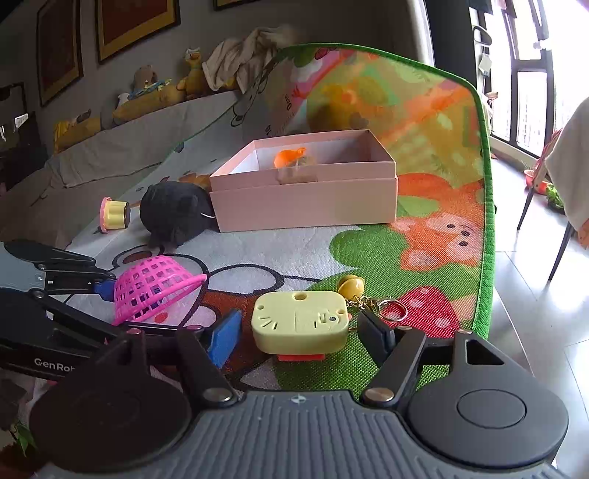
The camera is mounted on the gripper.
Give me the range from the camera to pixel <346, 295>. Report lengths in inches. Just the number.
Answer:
6.9
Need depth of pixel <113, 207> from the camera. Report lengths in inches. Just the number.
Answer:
13.5
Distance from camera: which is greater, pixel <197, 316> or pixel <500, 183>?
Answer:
pixel <500, 183>
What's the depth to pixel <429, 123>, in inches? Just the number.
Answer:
14.8
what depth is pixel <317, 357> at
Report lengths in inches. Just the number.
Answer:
5.7
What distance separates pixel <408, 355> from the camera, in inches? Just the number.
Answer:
2.9
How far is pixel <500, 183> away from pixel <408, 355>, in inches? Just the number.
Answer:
95.1
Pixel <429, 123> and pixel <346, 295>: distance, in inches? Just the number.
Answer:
14.1
